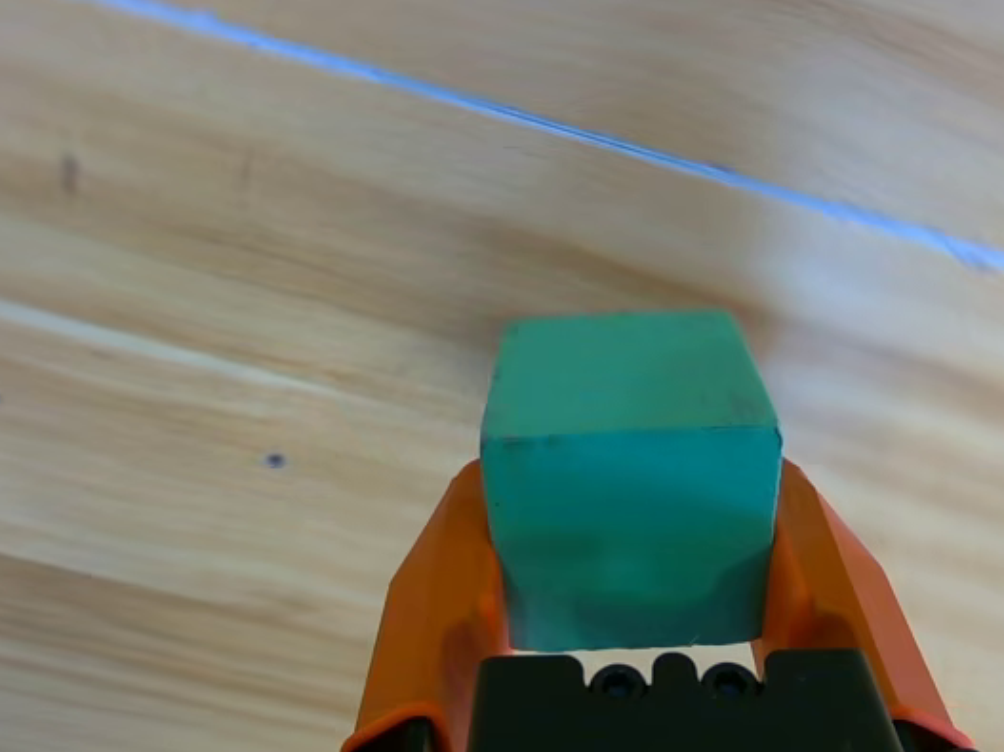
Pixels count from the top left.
> Looking at the picture, what's the actual width of the teal-green cube @ [631, 442]? A rough figure will do.
0.04 m.
> distance from camera to the teal-green cube @ [631, 442]? A rough figure will do.
0.10 m.
